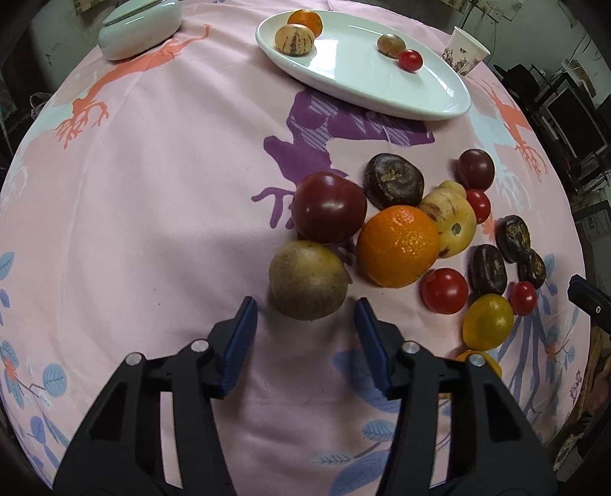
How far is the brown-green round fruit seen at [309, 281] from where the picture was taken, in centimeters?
10.6 centimeters

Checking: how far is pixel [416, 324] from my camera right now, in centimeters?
13.3 centimeters

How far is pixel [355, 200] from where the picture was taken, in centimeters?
11.8 centimeters

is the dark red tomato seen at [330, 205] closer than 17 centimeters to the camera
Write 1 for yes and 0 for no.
1

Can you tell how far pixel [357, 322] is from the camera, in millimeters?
116 millimeters

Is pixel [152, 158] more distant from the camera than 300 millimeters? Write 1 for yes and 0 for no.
0

